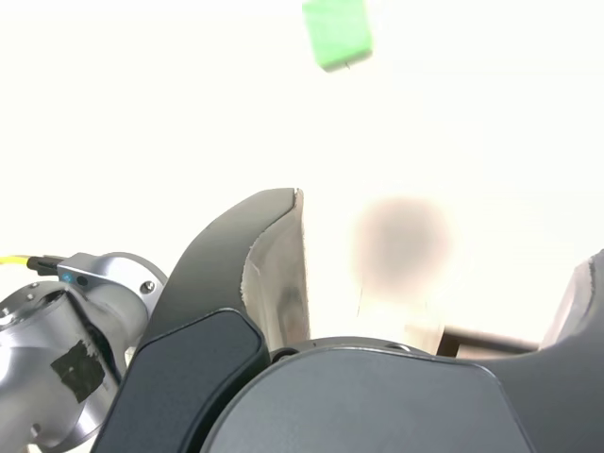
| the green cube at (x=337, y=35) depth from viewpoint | 25.6 centimetres |
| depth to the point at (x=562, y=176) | 27.6 centimetres |
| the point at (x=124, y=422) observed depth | 5.8 centimetres |
